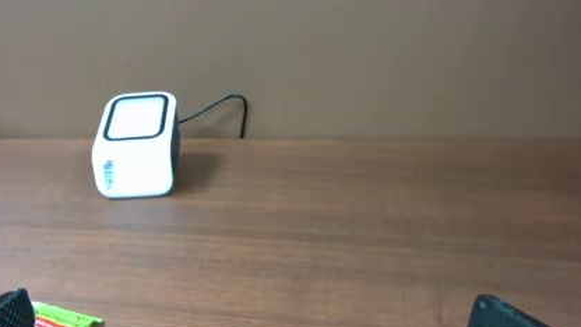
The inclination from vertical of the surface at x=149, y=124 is 72°.
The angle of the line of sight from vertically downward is 63°.
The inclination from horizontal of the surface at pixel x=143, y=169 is 87°.
